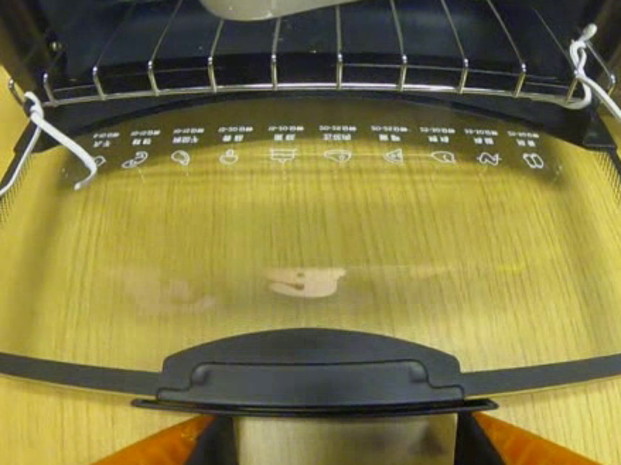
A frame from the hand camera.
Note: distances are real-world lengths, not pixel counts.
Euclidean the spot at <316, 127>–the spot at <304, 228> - 6.6 centimetres
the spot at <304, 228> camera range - 17.7 centimetres
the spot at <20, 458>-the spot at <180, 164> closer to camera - the spot at <20, 458>
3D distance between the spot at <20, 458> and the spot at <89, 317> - 7.5 centimetres
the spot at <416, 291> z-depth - 15.8 centimetres
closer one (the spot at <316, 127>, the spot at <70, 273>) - the spot at <70, 273>
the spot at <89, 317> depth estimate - 15.7 centimetres
